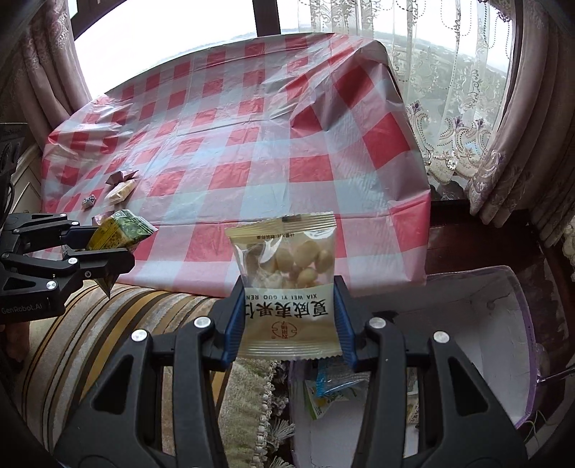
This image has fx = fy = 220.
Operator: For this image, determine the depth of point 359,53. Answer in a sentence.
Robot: Point 359,53 appears at a camera distance of 24.5 cm.
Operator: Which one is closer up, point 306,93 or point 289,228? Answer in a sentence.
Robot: Between point 306,93 and point 289,228, the one that comes first in depth is point 289,228.
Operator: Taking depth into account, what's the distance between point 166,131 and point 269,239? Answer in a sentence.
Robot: Point 166,131 and point 269,239 sit about 48.5 cm from each other.
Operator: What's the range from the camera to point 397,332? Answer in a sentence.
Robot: The z-distance from the camera to point 397,332 is 6.9 cm.
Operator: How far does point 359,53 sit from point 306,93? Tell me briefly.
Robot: Straight-line distance, point 306,93 to point 359,53: 12.9 cm.
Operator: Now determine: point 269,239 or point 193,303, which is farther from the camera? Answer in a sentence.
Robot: Measured from the camera, the farther of point 269,239 and point 193,303 is point 193,303.
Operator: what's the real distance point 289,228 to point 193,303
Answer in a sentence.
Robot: The distance of point 289,228 from point 193,303 is about 11.4 cm.
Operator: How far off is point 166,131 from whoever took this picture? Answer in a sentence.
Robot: Point 166,131 appears at a camera distance of 43.8 cm.
